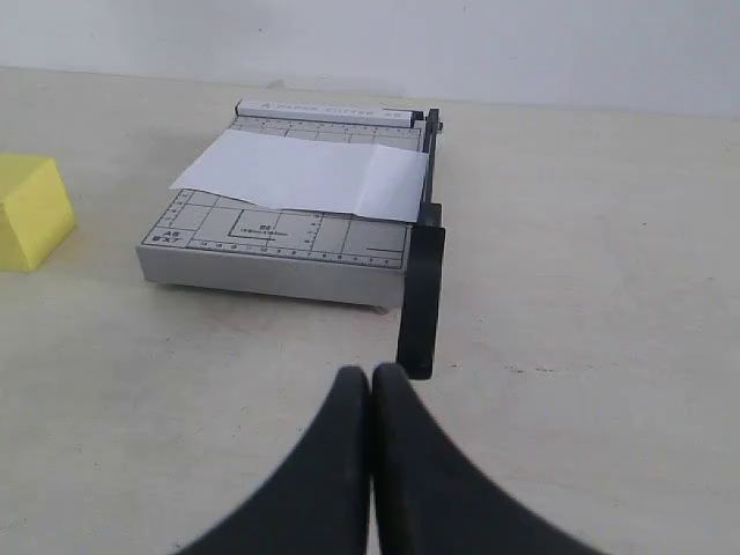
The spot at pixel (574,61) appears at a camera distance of 600 mm.
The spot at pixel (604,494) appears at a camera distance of 278 mm.
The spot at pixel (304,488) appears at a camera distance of 74 mm.
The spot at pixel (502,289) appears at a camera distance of 394 mm.
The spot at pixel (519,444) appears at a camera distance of 299 mm.
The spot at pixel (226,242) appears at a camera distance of 372 mm.
